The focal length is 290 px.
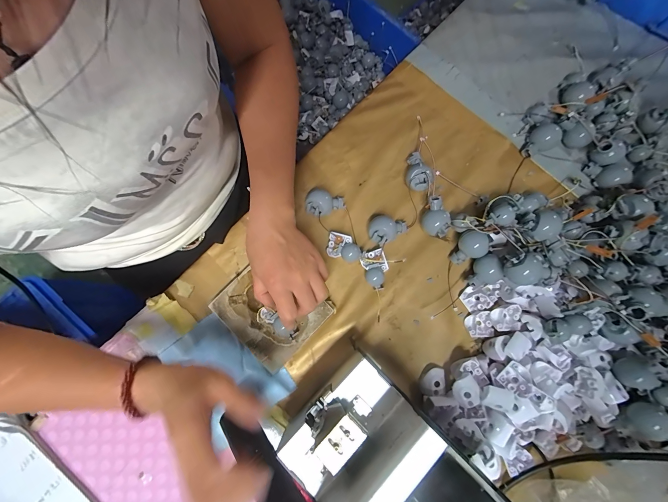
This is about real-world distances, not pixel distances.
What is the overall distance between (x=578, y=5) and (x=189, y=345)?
86.4cm

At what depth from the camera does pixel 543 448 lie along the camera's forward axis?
1.144 ft

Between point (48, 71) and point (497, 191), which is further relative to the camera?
point (497, 191)

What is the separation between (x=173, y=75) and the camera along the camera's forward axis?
189mm

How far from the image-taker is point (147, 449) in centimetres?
34.0

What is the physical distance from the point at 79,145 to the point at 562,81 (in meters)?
0.641

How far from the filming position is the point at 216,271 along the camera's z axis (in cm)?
38.4

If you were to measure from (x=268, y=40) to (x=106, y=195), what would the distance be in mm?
220

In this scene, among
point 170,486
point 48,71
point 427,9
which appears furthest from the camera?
point 427,9

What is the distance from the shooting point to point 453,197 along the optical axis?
16.29 inches

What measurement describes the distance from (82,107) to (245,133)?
6.54 inches

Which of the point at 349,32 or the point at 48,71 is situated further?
the point at 349,32

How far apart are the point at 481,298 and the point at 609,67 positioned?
1.499 ft

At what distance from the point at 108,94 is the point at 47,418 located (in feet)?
1.320

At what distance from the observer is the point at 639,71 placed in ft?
1.517

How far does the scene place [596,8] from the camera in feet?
1.711

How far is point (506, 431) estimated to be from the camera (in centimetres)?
32.5

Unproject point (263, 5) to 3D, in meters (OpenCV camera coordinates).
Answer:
(-0.068, -0.238, 0.277)

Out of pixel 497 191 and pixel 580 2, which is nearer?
pixel 497 191

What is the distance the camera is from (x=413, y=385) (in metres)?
0.356

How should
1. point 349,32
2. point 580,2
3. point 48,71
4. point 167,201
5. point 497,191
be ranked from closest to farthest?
point 48,71
point 167,201
point 497,191
point 580,2
point 349,32

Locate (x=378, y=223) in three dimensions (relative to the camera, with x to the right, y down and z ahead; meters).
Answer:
(0.058, -0.036, 0.371)

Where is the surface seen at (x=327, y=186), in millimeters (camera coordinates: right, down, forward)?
(-9, -93, 414)
